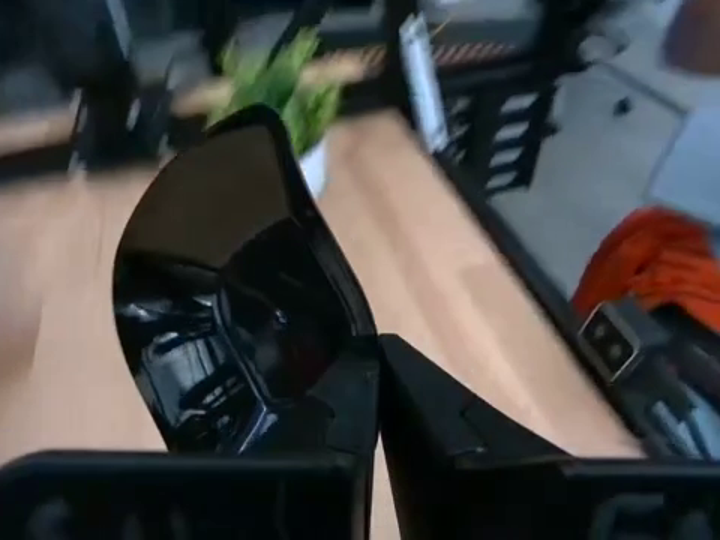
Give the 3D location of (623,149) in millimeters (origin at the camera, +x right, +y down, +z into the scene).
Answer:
(978, -450, 1866)

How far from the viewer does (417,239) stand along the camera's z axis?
484mm

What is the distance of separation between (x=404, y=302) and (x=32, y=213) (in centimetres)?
43.6

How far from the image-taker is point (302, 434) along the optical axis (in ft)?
0.205

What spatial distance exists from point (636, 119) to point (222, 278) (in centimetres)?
228.4

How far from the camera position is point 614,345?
349 mm

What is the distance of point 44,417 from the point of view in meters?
0.358

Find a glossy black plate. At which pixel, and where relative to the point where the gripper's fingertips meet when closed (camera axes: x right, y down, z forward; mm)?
[230,302], offset (-40, -11, 26)

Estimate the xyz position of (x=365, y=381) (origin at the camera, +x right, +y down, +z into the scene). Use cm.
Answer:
(0.1, 1.9, 8.1)

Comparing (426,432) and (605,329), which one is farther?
(605,329)

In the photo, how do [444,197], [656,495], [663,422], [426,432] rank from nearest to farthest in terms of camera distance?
[656,495]
[426,432]
[663,422]
[444,197]

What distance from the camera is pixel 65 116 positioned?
2.143 feet

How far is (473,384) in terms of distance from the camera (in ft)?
1.222

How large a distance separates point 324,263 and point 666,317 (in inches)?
22.20

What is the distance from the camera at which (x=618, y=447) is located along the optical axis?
13.30 inches

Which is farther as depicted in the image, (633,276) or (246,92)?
(633,276)

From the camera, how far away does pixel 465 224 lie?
1.633 ft

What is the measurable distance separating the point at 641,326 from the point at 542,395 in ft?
0.270
